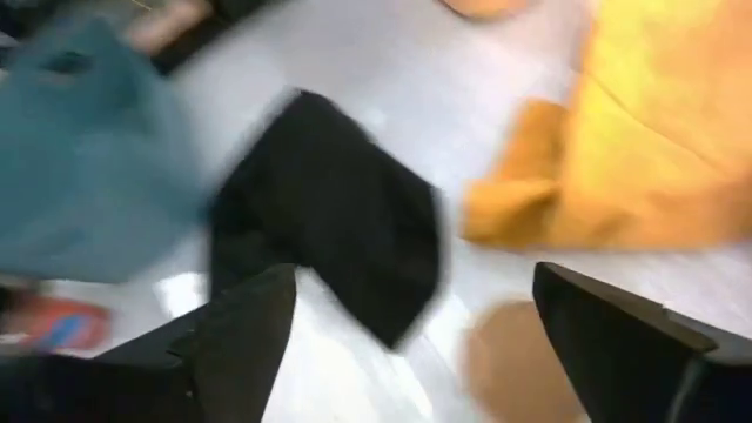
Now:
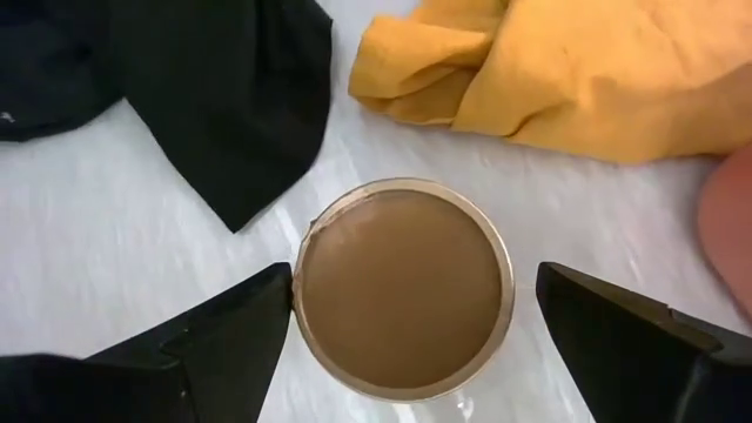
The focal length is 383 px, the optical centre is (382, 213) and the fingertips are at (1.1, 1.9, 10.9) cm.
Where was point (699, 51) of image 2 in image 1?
[726, 156]
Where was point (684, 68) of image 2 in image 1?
[718, 172]
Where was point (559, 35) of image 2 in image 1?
[608, 171]
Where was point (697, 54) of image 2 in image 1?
[725, 159]
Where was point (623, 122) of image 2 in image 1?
[685, 219]
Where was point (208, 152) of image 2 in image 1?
[368, 293]
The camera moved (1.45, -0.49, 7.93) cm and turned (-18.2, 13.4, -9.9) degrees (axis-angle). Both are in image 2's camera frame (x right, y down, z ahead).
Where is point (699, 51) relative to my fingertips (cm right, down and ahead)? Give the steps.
In image 1: (726, 156)
Lens distortion: small
Without the rotation = (726, 156) rotated by (18.2, -13.4, 9.9) degrees = (621, 92)
Shift in x = 621 - 699 = -78 px
Pixels from centre = 621 - 382 = 239 px
Depth = (focal length × move right - pixels from centre × move ahead) / shift = (383 × 1.45 - 239 × 7.93) / (-78) = (555.35 - 1895.27) / (-78) = -1339.92 / (-78) = 17.2 cm
Right of the camera ≈ 14.5 cm
Down from the camera ≈ -7.4 cm
Offset = (right, down, depth) - fingertips = (14.5, -7.4, 17.2) - (1.1, 1.9, 10.9) = (13.4, -9.3, 6.3) cm
Between the fingers? no
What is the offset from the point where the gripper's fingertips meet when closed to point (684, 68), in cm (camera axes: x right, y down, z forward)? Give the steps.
In image 1: (718, 172)
Lens distortion: small
Without the rotation = (718, 172) rotated by (18.2, -13.4, 9.9) degrees = (610, 105)
Shift in x = 610 - 684 = -74 px
Pixels from centre = 610 - 382 = 228 px
Depth = (focal length × move right - pixels from centre × move ahead) / shift = (383 × 1.45 - 228 × 7.93) / (-74) = (555.35 - 1808.04) / (-74) = -1252.69 / (-74) = 16.9 cm
Right of the camera ≈ 13.5 cm
Down from the camera ≈ -6.5 cm
Offset = (right, down, depth) - fingertips = (13.5, -6.5, 16.9) - (1.1, 1.9, 10.9) = (12.4, -8.4, 6.0) cm
Between the fingers? no
